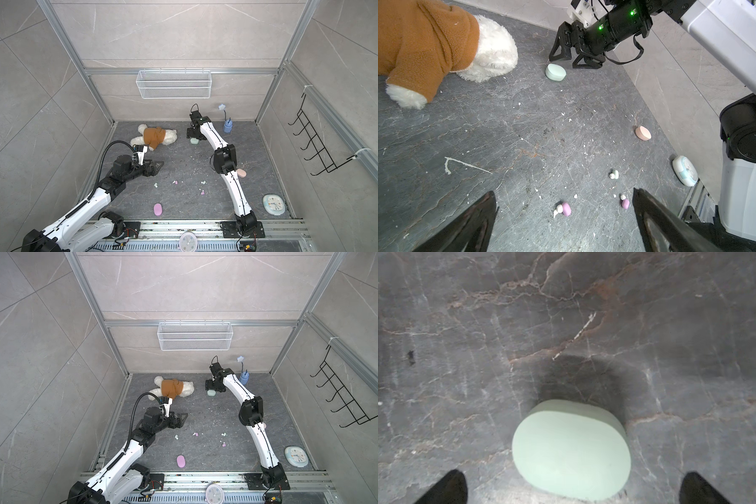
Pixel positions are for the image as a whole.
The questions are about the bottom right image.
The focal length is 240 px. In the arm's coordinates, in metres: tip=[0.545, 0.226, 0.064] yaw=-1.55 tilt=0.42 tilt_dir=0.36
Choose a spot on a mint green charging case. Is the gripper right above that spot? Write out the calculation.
Mint green charging case: at (570, 449)
Spot straight below the gripper: (579, 452)
Gap right in the picture ≈ -0.004 m
Gap up in the picture ≈ 0.001 m
Picture right, in the arm's axes = (cos(yaw), sin(yaw)) = (cos(-1.55), sin(-1.55)) = (0.021, -1.000)
Picture up, in the arm's axes = (-sin(yaw), cos(yaw)) = (1.000, 0.021)
Move = gap right * picture right + gap up * picture up = -0.004 * (0.021, -1.000) + 0.001 * (1.000, 0.021) = (0.001, 0.004) m
New position = tip + move = (0.545, 0.226) + (0.001, 0.004) = (0.546, 0.230) m
Length of the move = sqrt(0.001^2 + 0.004^2) = 0.004 m
Lined up (within 0.02 m)? 0.004 < 0.02, so yes
